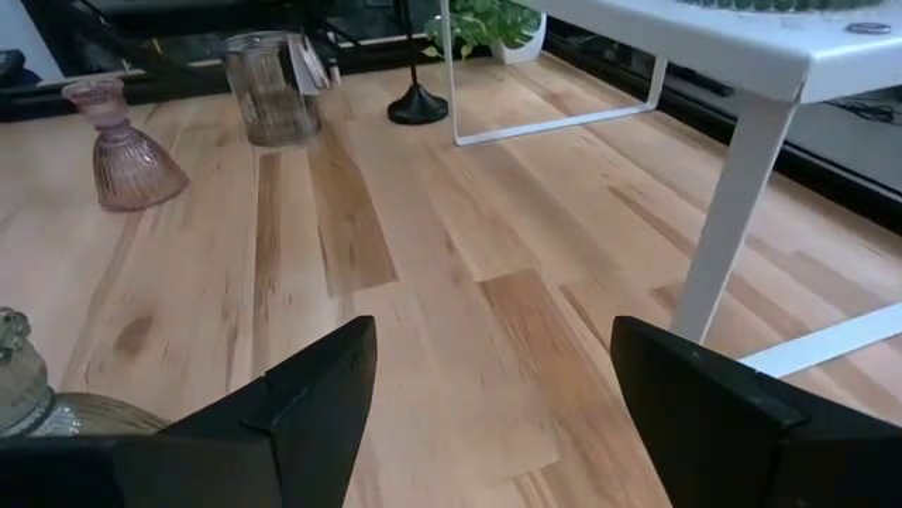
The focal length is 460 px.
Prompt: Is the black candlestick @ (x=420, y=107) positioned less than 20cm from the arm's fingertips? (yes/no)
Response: no

